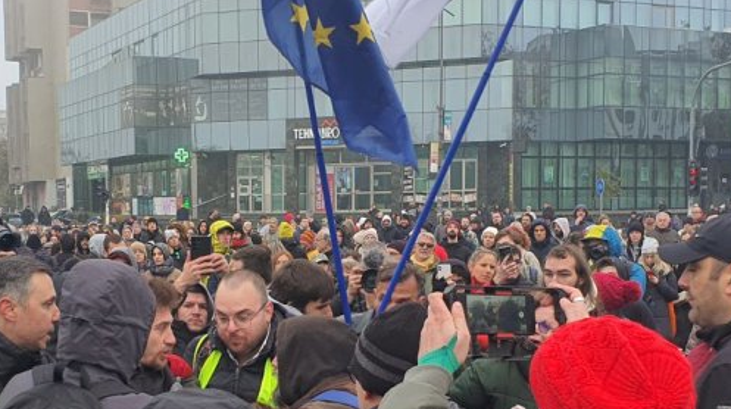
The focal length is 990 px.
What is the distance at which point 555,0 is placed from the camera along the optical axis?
5100 cm

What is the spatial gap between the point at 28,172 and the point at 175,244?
65.7 meters

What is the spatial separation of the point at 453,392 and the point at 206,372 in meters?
1.14

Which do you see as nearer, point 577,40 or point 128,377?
point 128,377

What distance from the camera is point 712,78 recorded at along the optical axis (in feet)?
178

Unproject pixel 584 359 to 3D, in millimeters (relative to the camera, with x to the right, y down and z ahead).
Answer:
(421, 302, 1968)

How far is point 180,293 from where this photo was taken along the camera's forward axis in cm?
593

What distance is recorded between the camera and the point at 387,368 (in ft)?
9.39

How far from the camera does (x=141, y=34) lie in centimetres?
5906

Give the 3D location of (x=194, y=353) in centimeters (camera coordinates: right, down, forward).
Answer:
(-96, 84, 550)

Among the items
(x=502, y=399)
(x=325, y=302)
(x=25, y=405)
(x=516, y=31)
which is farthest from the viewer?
(x=516, y=31)

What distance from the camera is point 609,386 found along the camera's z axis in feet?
6.34

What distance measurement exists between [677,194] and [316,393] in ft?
176

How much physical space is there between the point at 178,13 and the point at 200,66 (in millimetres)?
4249

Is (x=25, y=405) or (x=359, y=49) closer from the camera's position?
(x=25, y=405)

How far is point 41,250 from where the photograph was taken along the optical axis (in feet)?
39.6

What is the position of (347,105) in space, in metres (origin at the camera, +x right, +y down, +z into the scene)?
(-0.09, -0.48, 4.89)

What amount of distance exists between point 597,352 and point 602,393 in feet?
0.31

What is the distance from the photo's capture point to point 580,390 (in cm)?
193

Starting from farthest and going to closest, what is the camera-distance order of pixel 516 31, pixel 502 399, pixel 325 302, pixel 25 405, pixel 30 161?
pixel 30 161
pixel 516 31
pixel 325 302
pixel 502 399
pixel 25 405

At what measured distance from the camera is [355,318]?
6356 millimetres

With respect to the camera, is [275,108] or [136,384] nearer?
[136,384]

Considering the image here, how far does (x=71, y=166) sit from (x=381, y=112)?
68.4 metres
